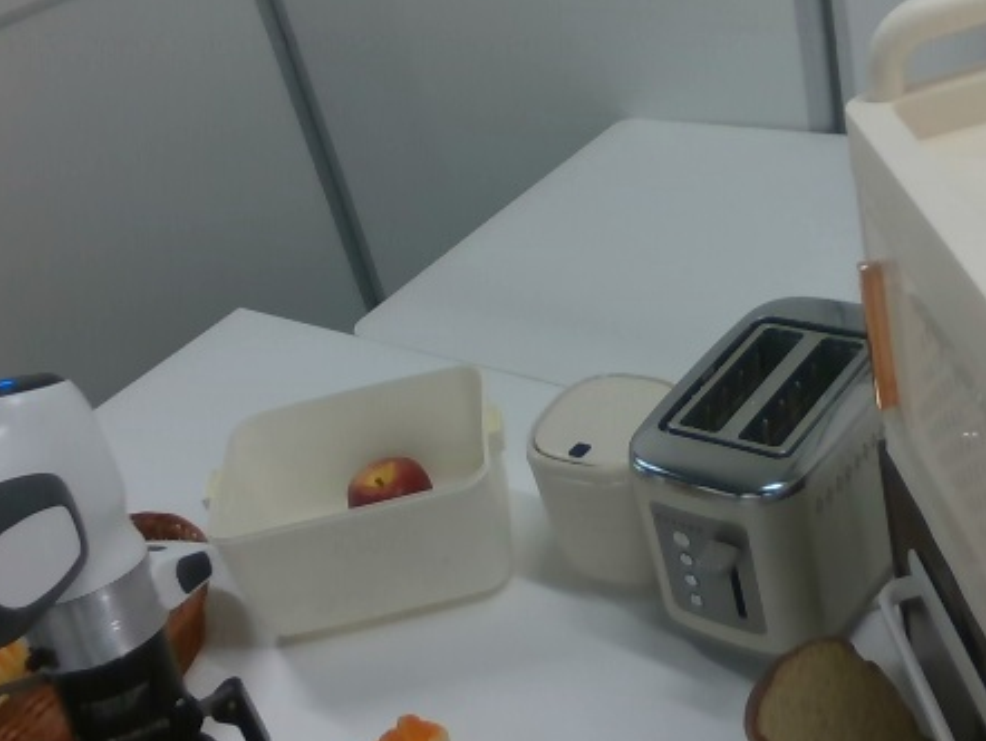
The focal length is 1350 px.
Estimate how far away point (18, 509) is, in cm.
74.8
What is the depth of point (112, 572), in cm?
82.9
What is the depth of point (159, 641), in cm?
87.1
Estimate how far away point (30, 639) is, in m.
0.833
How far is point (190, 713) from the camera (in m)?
0.894
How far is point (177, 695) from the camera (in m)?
0.881
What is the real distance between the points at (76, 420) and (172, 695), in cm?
19.5
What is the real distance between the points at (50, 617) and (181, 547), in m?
0.102
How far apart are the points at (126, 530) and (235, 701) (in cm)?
14.2
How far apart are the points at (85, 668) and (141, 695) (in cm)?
3.8
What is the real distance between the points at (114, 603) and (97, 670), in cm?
5.4
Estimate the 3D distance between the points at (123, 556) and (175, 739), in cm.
14.1
